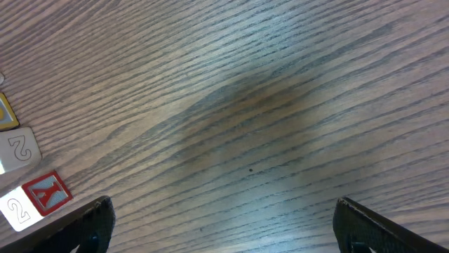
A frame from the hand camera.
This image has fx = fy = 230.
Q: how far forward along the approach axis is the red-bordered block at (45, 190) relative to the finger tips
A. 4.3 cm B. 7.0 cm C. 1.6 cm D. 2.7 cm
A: B
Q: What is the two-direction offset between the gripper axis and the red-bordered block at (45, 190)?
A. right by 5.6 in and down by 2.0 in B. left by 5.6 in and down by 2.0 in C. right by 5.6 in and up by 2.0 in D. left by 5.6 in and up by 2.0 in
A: B
